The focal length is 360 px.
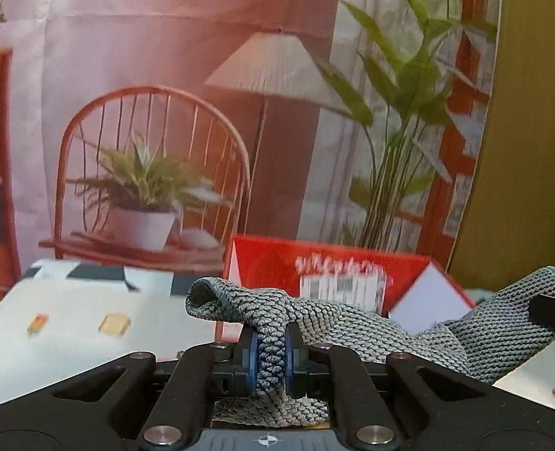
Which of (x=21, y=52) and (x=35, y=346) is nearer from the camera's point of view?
(x=35, y=346)

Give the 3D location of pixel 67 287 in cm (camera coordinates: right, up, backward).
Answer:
(-34.0, -9.7, -50.9)

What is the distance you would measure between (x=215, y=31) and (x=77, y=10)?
288 mm

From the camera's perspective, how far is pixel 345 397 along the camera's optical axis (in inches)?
2.84

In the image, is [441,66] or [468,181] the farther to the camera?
[468,181]

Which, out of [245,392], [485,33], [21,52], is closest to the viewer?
[245,392]

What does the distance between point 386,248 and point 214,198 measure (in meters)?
0.391

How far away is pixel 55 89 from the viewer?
583 millimetres

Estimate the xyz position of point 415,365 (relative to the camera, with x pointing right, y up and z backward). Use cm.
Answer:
(3.8, -3.8, -8.9)

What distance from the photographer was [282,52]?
618 millimetres

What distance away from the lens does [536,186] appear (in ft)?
2.182

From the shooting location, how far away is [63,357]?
36.6cm

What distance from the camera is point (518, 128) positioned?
663mm

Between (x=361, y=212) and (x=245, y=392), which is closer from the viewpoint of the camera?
(x=245, y=392)

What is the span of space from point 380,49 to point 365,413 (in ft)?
2.327

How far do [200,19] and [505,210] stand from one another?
763 mm

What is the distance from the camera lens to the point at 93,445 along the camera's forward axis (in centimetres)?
5.0

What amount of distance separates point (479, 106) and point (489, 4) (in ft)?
0.840

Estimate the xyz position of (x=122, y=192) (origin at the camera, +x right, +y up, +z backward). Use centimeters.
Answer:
(-31.1, 6.9, -68.0)

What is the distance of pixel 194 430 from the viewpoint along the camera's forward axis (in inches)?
2.35

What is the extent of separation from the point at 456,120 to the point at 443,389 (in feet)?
2.479

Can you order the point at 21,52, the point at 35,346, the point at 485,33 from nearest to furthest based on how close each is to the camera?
the point at 35,346 < the point at 21,52 < the point at 485,33

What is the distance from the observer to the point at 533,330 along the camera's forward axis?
0.176m
